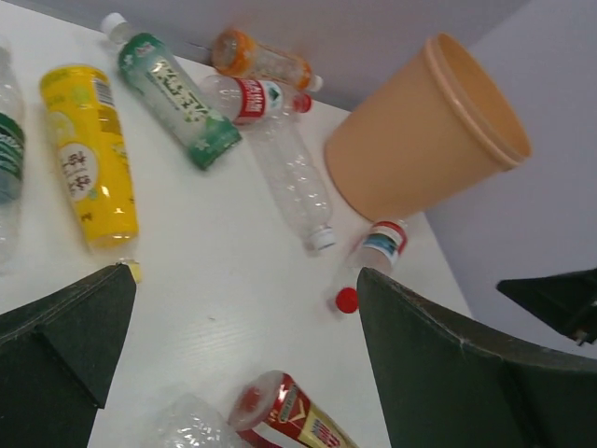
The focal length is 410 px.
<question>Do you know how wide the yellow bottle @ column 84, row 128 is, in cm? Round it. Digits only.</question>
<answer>6</answer>
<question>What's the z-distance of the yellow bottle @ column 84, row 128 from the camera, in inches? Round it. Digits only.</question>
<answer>15</answer>
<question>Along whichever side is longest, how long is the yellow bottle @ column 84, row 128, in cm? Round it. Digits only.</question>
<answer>18</answer>
